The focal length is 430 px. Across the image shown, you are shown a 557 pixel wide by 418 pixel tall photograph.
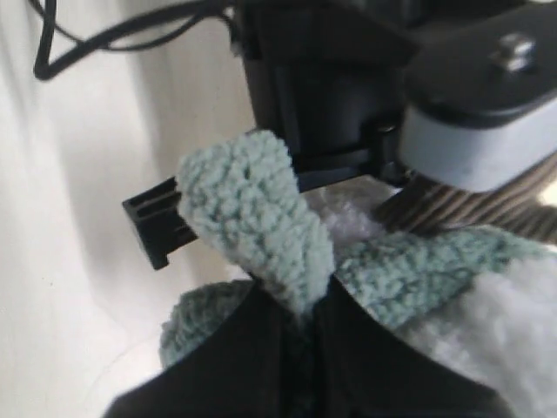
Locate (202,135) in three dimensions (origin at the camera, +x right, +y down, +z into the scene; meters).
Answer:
(-0.041, -0.031, 0.233)

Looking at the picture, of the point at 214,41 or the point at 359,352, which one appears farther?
the point at 214,41

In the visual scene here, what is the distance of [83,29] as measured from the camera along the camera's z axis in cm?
19.9

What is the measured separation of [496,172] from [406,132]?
22mm

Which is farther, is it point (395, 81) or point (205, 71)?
point (205, 71)

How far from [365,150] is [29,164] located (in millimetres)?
148

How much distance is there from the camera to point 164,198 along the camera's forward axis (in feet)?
0.486

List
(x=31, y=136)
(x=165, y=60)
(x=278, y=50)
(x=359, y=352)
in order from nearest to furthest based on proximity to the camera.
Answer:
(x=359, y=352) < (x=278, y=50) < (x=31, y=136) < (x=165, y=60)

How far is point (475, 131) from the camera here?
86 mm

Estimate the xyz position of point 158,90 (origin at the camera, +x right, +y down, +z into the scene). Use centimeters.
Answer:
(-6.0, -5.2, 21.9)

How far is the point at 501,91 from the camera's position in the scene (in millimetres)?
86

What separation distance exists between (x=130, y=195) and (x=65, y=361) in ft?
0.277

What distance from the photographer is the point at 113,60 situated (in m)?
0.207

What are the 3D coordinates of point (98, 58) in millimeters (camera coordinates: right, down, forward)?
(-84, -62, 204)

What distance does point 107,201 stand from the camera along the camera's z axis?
0.692 feet

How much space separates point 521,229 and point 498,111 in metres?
0.069

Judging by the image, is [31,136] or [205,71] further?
[205,71]

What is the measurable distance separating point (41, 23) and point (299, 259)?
0.168m

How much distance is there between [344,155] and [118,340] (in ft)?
0.507

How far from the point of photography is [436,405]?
0.051m

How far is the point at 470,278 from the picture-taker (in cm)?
13.6

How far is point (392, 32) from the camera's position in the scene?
0.106 meters

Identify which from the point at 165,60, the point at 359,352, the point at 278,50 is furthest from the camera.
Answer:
the point at 165,60
